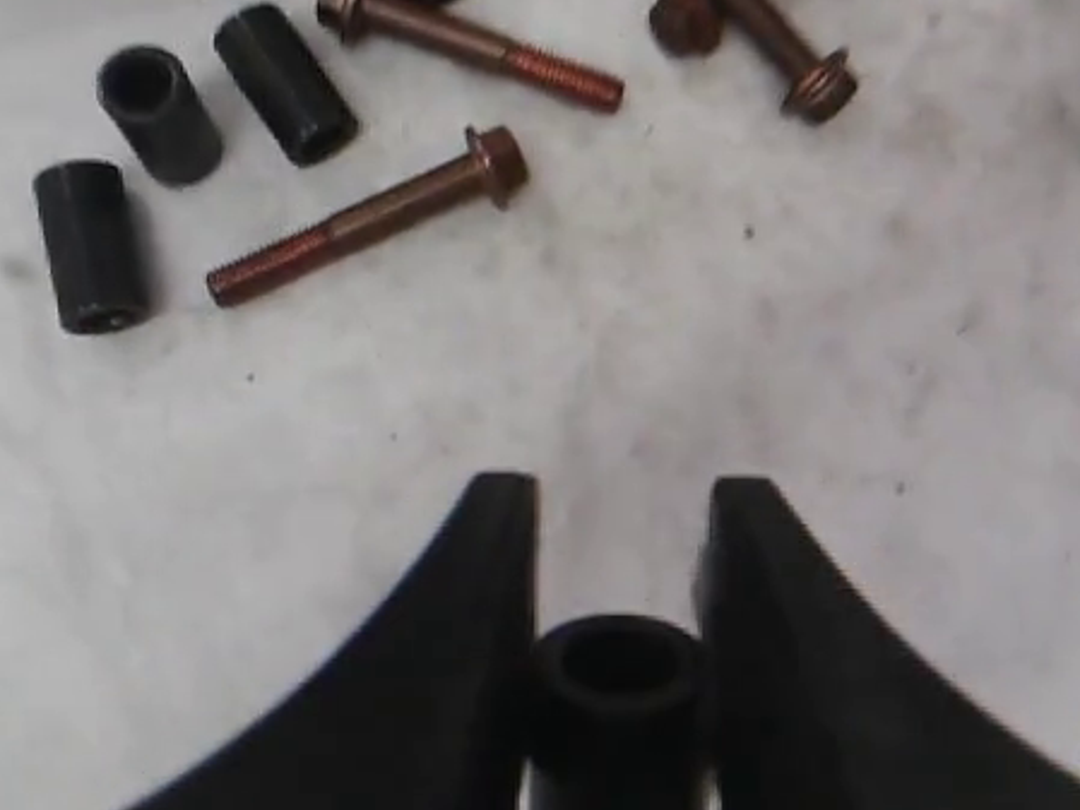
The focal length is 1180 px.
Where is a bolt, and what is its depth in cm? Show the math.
Location: (491, 171)
Edge pixels: (248, 301), (521, 149)
Size in pixels = √((521 − 248)² + (301 − 149)²) = 312 px
True size ≈ 7.0 cm
Depth = focal length × true size ÷ size in pixels = 1180 × 7.0 ÷ 312 = 26.5 cm
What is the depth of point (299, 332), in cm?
26.7
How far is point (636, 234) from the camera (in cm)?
28.2
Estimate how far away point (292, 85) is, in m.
0.266
